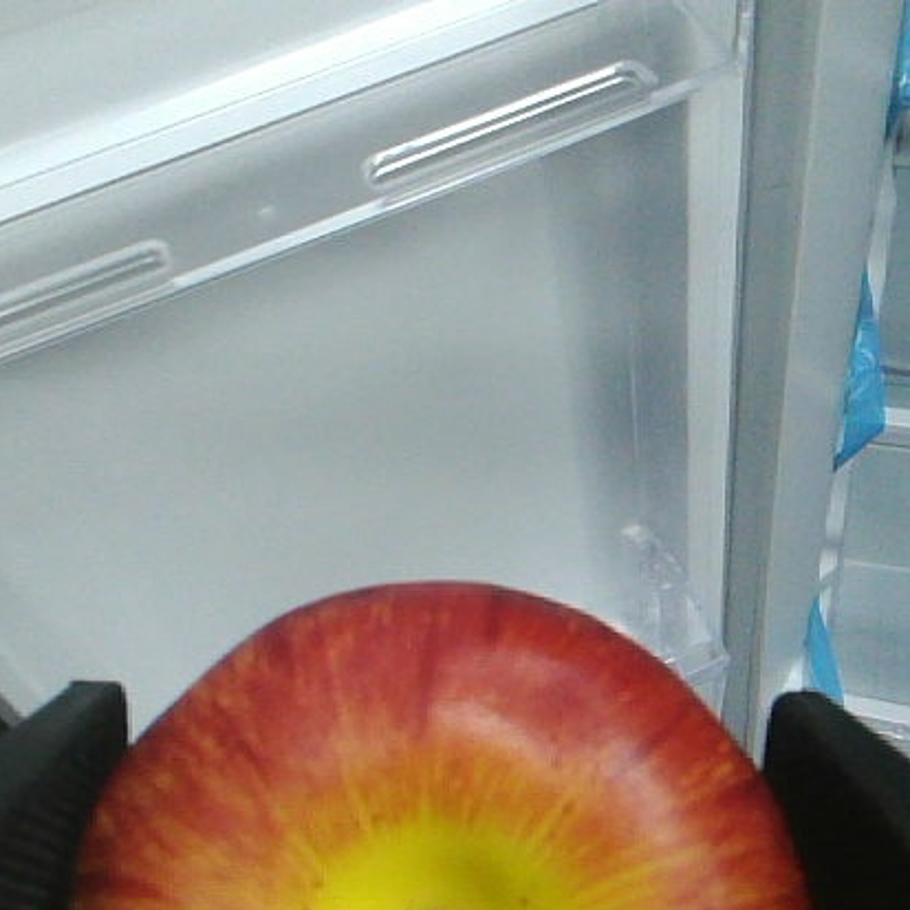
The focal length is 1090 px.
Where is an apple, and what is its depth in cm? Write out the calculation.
Position in the image: (439, 825)
Edges: (93, 819), (781, 819)
Size in the image = 781 - 93 = 688 px
Physical size ≈ 6.2 cm
Distance = focal length × physical size / size in the image = 1090 × 6.2 / 688 = 9.8 cm
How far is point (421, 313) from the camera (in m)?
0.417
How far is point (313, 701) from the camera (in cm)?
9.8
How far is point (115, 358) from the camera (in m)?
0.376
